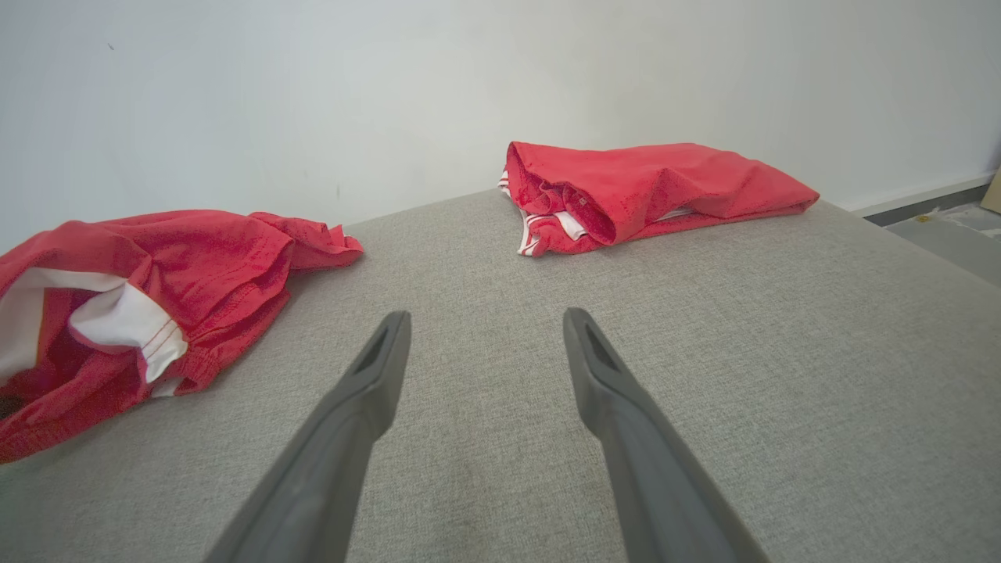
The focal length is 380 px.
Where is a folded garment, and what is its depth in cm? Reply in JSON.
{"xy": [649, 188], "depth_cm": 24.7}
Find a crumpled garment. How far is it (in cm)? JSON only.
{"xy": [157, 267], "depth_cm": 23.5}
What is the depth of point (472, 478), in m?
0.16
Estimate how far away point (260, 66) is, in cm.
46.4
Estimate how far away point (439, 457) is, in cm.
17.3
